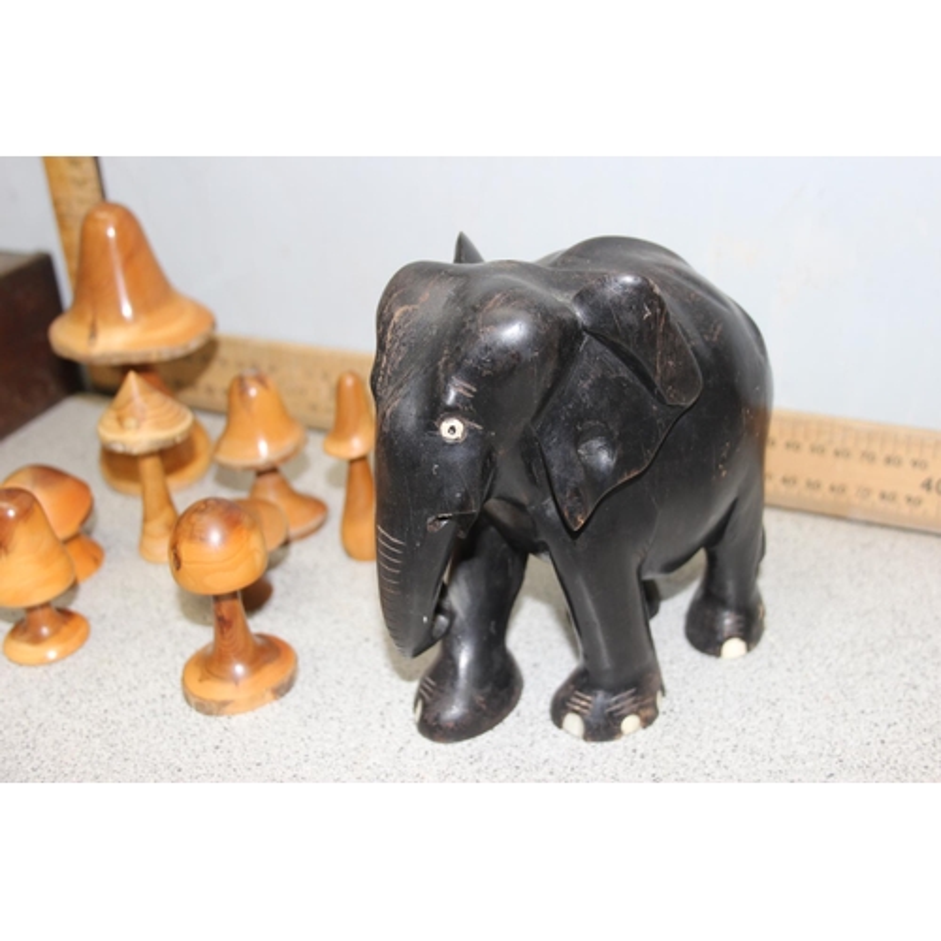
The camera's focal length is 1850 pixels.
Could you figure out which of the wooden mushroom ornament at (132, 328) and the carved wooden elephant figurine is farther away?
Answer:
The wooden mushroom ornament, I'd say.
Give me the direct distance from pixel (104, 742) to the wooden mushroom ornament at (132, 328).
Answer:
Roughly 7.3 inches.
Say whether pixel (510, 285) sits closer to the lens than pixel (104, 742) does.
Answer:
yes
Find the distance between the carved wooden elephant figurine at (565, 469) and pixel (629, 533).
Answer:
Roughly 1.6 inches.
